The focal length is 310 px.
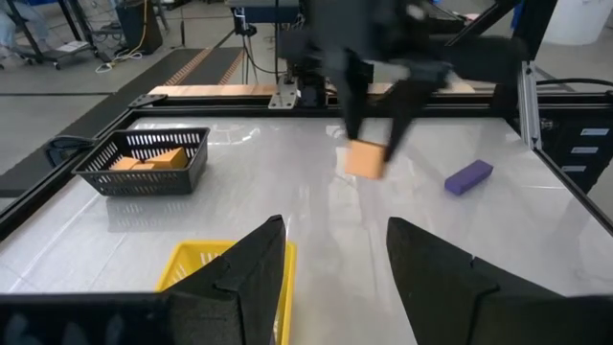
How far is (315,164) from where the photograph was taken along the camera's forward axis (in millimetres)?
522

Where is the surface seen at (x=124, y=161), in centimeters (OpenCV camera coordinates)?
(-29.0, -2.2, 48.1)

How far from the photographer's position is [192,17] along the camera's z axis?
18.310 ft

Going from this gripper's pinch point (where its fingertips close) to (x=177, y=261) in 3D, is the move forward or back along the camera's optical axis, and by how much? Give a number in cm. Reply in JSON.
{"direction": "forward", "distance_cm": 18.6}

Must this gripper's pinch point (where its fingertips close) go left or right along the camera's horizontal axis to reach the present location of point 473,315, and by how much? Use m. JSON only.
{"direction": "right", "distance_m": 0.022}

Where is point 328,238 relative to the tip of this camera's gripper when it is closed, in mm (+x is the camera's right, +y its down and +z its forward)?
(13, 60, 283)

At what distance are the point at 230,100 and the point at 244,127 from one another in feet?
0.432

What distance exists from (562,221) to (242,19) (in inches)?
43.31

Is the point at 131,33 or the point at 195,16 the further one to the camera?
the point at 195,16

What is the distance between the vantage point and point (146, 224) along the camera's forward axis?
419 mm

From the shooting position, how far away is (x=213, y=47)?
4381mm

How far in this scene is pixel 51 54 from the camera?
4.288 m

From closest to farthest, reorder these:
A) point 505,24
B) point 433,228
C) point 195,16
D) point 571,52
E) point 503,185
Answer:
point 433,228 < point 503,185 < point 505,24 < point 571,52 < point 195,16

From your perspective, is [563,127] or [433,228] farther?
[563,127]

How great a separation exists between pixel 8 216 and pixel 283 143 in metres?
0.410

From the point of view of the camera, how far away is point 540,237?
15.01 inches

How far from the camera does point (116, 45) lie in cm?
463.9

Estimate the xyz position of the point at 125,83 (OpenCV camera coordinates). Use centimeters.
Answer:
(-210.9, -105.5, 353.3)

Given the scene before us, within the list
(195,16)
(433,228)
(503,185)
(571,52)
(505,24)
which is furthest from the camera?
(195,16)

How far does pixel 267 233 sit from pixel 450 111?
2.090 ft

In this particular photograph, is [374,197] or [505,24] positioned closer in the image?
[374,197]

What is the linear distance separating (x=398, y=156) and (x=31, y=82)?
4863 mm

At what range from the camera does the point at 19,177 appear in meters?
2.180

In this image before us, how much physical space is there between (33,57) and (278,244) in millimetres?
5898

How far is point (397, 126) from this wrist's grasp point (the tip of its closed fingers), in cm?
14.8

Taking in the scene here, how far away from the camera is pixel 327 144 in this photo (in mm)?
571

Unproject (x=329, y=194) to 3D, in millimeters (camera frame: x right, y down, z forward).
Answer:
(29, 27, 460)
